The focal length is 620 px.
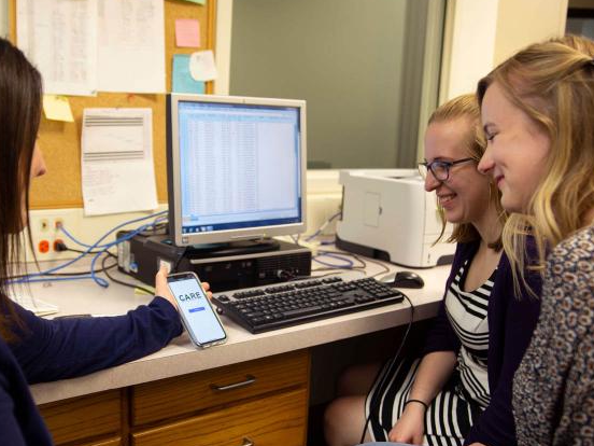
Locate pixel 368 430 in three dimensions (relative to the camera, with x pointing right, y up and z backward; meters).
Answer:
(0.16, -0.47, -1.41)

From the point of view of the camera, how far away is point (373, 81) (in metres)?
2.84

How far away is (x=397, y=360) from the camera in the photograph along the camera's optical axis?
1611 millimetres

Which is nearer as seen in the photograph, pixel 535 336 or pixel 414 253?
pixel 535 336

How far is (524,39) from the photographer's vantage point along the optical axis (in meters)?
2.63

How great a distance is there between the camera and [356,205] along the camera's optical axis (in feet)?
6.29

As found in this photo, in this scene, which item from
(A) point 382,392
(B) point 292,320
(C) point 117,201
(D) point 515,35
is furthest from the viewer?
(D) point 515,35

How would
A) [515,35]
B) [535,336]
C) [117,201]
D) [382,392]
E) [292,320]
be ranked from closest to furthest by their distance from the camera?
[535,336] → [292,320] → [382,392] → [117,201] → [515,35]

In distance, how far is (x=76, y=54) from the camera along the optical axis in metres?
1.65

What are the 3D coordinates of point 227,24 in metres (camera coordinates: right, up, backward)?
(-0.21, 0.61, -1.91)

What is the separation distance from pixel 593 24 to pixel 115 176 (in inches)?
182

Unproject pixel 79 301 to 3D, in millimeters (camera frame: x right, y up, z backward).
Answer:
(-475, -170, -1333)

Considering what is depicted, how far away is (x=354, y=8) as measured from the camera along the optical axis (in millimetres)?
2794

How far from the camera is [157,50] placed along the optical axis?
1.79 meters

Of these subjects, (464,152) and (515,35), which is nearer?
(464,152)

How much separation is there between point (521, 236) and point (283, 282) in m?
0.66

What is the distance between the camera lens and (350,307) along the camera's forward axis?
135 centimetres

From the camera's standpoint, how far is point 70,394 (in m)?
0.98

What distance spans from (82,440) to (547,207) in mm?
831

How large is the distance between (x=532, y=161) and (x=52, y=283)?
43.7 inches

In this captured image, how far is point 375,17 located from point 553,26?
74cm

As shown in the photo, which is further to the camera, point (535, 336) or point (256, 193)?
point (256, 193)

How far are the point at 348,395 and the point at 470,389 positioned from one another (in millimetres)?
438
